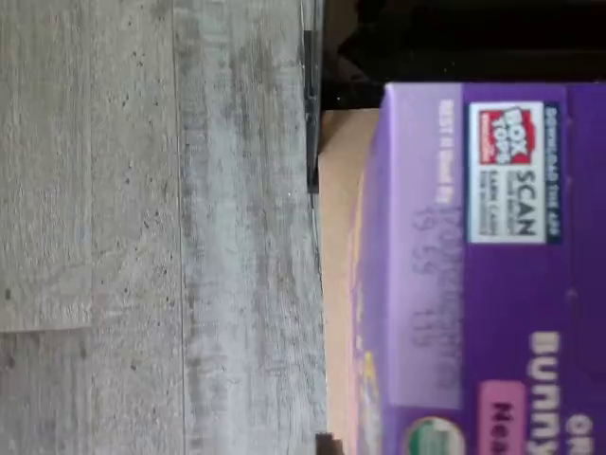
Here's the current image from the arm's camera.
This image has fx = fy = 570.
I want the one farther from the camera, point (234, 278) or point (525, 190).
point (234, 278)

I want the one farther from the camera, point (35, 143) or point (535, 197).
point (35, 143)

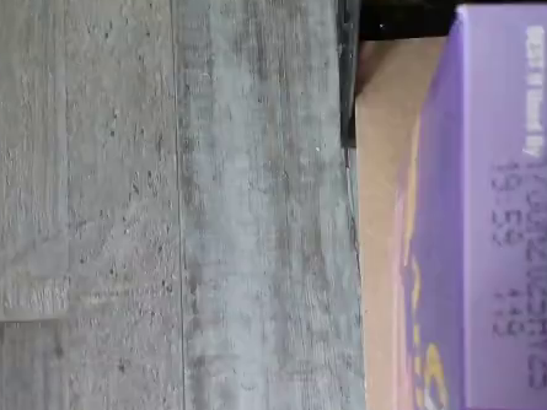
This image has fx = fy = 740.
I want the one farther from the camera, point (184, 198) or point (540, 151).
point (184, 198)

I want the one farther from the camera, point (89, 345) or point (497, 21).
point (89, 345)

